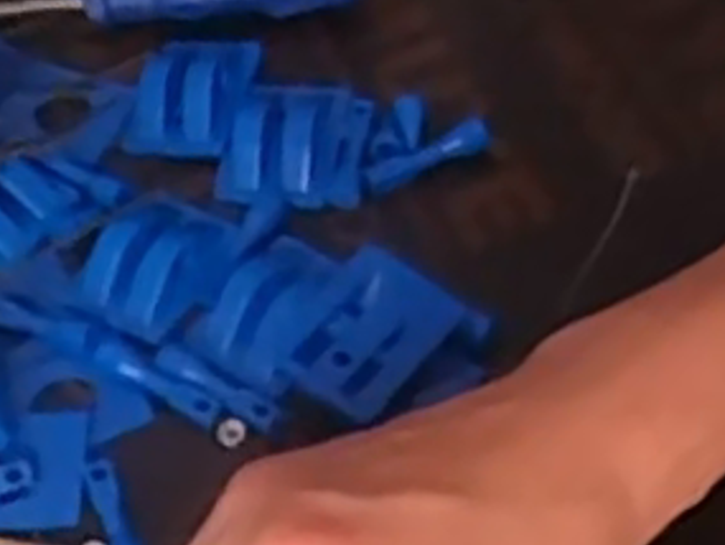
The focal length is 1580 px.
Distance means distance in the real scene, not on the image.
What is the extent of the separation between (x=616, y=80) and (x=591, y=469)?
0.18 meters

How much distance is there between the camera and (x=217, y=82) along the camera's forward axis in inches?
18.89

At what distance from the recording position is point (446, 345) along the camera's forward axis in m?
0.41

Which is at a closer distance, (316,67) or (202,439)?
(202,439)

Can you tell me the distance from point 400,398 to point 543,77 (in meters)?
0.12

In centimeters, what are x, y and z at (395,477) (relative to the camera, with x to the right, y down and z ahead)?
(0.7, 4.0, 31.5)

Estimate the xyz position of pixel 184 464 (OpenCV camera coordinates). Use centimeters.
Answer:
(-4.5, 4.9, 41.4)

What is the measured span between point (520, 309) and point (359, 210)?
0.06 meters

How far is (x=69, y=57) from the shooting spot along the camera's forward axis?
51.0cm

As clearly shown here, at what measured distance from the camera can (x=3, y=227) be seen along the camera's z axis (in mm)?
458

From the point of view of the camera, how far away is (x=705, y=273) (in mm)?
360

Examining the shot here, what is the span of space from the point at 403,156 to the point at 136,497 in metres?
0.12

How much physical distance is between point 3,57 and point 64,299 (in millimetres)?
95

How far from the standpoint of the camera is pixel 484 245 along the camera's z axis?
0.44 meters

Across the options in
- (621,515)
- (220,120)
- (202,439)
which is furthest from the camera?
(220,120)

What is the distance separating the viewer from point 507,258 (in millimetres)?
432

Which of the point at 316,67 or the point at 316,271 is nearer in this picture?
the point at 316,271

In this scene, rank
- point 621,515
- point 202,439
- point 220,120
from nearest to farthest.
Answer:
point 621,515
point 202,439
point 220,120

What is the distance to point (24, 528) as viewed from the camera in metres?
0.41

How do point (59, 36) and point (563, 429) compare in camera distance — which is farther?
point (59, 36)

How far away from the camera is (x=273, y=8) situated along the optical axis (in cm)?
49.5

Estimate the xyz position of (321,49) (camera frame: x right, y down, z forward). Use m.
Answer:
(-0.013, -0.069, 0.492)

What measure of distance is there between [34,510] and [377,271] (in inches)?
4.19
